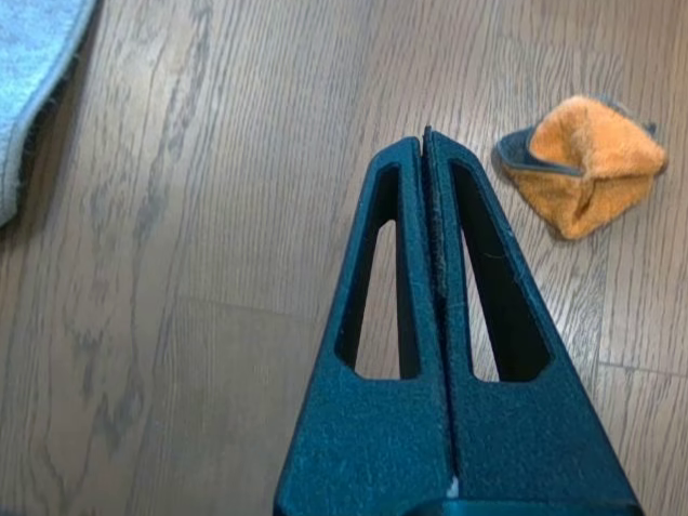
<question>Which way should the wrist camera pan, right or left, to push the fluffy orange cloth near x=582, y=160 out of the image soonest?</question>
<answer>left</answer>
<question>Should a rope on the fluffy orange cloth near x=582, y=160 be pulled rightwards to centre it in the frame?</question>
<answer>no</answer>
